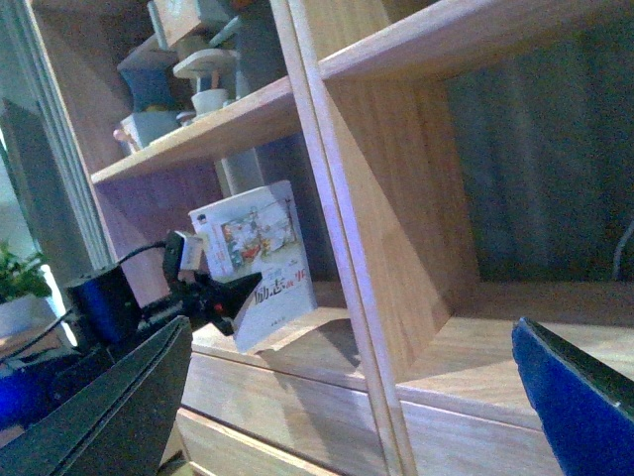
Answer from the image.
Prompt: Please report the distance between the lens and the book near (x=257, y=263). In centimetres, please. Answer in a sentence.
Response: The estimated depth of the book near (x=257, y=263) from the camera is 49.9 cm.

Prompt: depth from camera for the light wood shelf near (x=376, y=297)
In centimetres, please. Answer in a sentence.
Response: The light wood shelf near (x=376, y=297) has a depth from the camera of 40.7 cm.

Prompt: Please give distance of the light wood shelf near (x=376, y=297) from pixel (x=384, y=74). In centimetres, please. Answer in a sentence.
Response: distance from the light wood shelf near (x=376, y=297) to pixel (x=384, y=74) is roughly 23.3 cm

